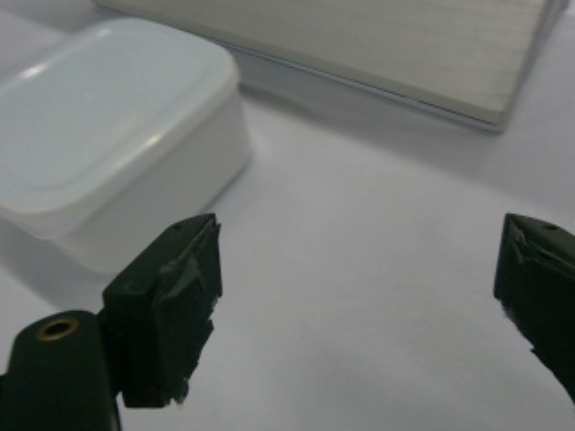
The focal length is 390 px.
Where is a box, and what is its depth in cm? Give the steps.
Pixel: (87, 126)
Opposite edges: (2, 215), (226, 52)
Apparent size = sqrt((226 - 2)^2 + (215 - 52)^2) = 277 px
Actual size: about 12.1 cm
Depth = focal length * actual size / apparent size = 390 * 12.1 / 277 = 17.0 cm
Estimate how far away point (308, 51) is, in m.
0.280
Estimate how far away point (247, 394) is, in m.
0.164
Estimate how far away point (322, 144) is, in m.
0.244
